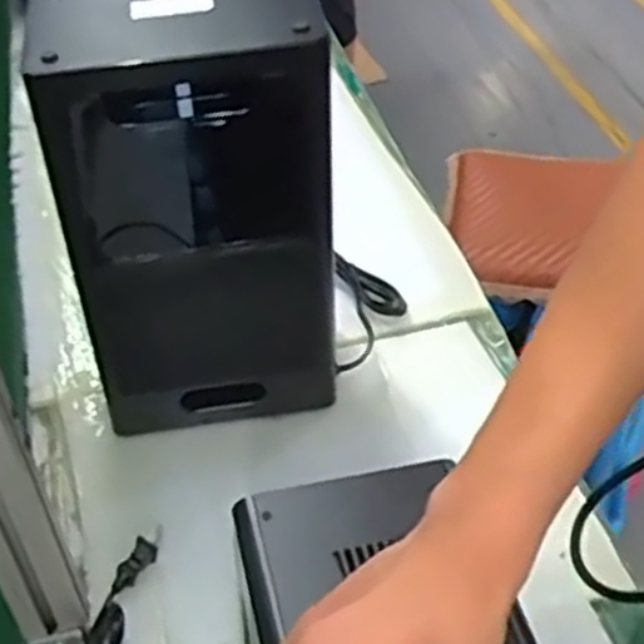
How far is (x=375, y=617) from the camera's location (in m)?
0.404

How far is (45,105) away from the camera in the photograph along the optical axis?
0.592 meters

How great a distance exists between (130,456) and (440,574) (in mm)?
446

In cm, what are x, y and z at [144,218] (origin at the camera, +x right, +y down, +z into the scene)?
(-17.3, -10.1, 92.7)

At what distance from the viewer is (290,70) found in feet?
1.978

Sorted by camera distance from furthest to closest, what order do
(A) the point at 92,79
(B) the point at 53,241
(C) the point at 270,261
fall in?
1. (B) the point at 53,241
2. (C) the point at 270,261
3. (A) the point at 92,79

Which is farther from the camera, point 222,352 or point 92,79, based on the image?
point 222,352

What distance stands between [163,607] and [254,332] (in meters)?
0.215

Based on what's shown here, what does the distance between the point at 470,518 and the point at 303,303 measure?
0.353 meters

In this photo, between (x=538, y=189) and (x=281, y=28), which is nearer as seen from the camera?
(x=281, y=28)

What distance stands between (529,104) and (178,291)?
2120 mm

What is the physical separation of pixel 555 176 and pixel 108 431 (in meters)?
0.732

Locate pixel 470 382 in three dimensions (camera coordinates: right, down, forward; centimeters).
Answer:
(13.1, 5.3, 86.8)

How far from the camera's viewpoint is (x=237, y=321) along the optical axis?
0.757m

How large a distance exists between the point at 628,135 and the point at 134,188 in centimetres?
171.4

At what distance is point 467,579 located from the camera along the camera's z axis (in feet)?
1.356

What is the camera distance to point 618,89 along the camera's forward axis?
91.67 inches

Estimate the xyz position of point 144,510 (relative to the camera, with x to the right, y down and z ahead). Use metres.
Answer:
(-0.138, 0.146, 0.754)

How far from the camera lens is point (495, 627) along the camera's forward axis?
0.416 metres

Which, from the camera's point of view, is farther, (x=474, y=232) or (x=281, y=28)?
(x=474, y=232)

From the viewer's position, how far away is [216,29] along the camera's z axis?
608 mm

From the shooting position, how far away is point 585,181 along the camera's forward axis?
4.125ft

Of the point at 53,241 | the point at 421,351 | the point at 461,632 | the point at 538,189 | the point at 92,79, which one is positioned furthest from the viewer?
the point at 538,189
